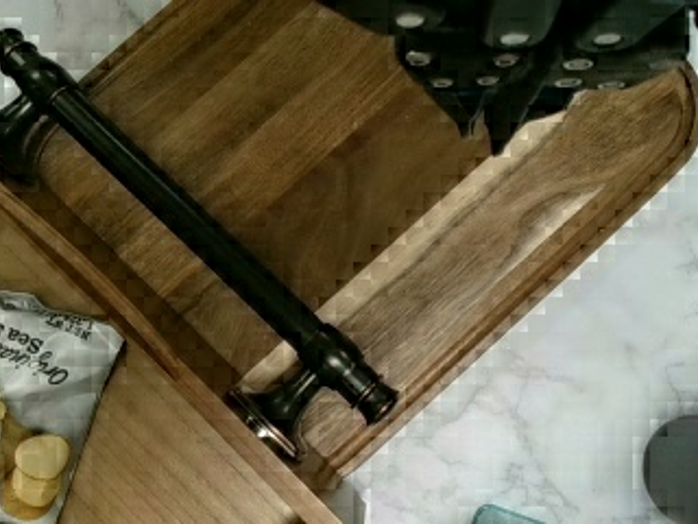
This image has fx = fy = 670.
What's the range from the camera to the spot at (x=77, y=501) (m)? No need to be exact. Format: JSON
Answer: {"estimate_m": 0.40}
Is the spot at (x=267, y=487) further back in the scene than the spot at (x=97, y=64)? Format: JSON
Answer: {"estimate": false}
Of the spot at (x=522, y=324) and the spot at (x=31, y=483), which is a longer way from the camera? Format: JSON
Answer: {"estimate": "spot at (x=522, y=324)"}
